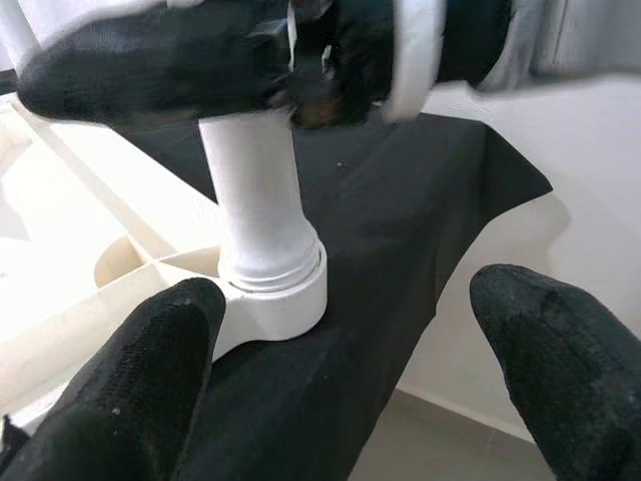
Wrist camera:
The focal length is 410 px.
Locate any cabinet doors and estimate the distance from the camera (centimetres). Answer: I can't spot any cabinet doors.
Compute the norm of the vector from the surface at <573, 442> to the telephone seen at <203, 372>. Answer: The camera can't see the telephone from here.
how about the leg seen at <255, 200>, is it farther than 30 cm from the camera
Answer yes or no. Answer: No
